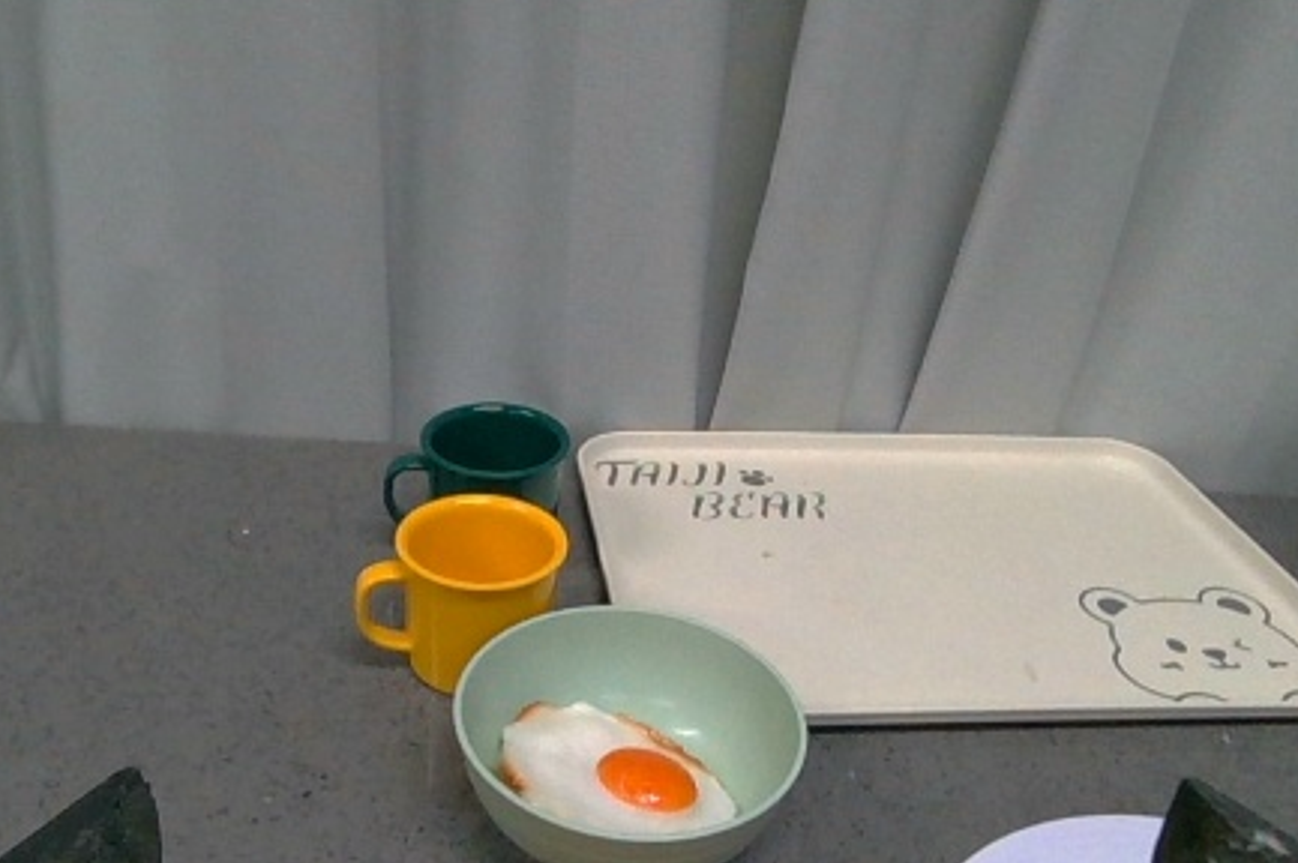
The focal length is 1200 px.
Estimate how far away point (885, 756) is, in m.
0.530
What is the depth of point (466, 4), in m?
0.613
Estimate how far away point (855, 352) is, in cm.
72.5
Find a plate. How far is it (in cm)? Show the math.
Pixel: (921, 576)
Endpoints: (607, 578), (1293, 578)
Apparent size = 1293 − 607 = 686 px
Real size ≈ 38.2 cm
Distance from the camera = focal length × real size ÷ apparent size = 1200 × 38.2 ÷ 686 = 66.8 cm
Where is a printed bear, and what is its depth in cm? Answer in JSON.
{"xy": [1215, 651], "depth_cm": 60.4}
